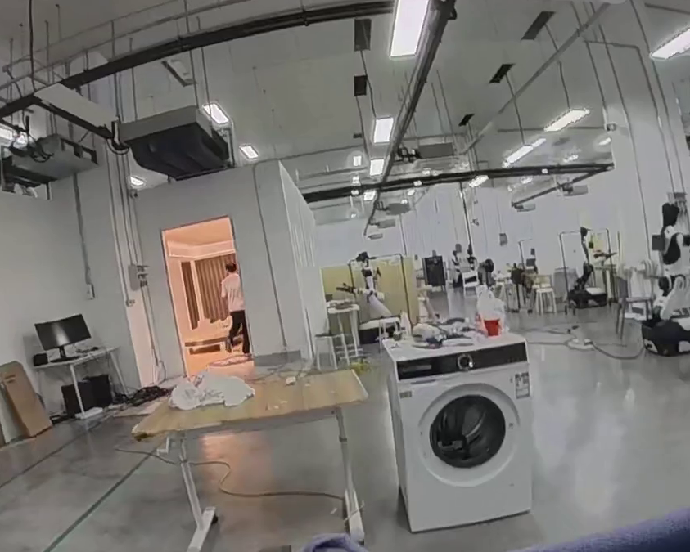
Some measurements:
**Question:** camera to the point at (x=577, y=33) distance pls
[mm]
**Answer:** about 5720 mm

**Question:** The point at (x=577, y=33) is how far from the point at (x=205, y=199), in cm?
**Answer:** about 609.3 cm

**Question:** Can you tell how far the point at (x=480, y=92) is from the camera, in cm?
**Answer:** about 889.2 cm

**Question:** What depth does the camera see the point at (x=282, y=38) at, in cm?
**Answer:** about 702.8 cm

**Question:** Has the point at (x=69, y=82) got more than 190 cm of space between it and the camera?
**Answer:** yes

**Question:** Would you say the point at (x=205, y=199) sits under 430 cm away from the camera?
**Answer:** no

